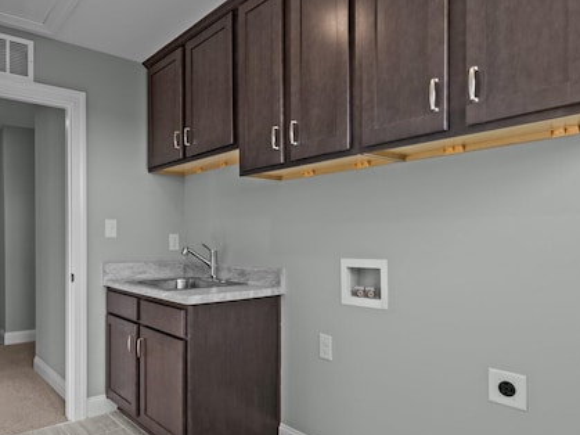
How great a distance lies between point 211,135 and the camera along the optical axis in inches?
99.3

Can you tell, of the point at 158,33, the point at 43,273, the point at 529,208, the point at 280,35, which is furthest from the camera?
the point at 43,273

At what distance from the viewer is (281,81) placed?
2.12 metres

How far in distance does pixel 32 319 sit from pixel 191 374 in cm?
383

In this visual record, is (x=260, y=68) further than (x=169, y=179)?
No

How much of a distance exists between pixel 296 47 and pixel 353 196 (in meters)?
0.72

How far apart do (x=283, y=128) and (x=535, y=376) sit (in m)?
1.37

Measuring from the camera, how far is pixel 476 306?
5.71 feet

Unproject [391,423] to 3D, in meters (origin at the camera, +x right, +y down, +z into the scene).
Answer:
(0.43, 0.89, 1.97)

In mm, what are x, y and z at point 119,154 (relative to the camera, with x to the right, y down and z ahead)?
(-1170, -433, 2963)

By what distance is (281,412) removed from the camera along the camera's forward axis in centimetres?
244

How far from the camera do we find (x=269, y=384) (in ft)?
7.88

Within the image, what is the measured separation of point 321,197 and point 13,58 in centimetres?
200

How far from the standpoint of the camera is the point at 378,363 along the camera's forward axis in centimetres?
203

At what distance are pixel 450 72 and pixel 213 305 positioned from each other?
1.40 m

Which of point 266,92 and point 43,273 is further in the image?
point 43,273

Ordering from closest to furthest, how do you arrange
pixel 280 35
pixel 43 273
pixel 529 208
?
1. pixel 529 208
2. pixel 280 35
3. pixel 43 273

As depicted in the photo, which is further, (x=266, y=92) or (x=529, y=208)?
(x=266, y=92)

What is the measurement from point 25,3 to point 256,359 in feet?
7.44

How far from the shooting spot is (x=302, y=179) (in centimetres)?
241

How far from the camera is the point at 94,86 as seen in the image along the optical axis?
288 centimetres

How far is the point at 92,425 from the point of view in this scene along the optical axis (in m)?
2.60

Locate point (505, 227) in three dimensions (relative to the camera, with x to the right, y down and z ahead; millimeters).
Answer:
(746, 40, 1683)
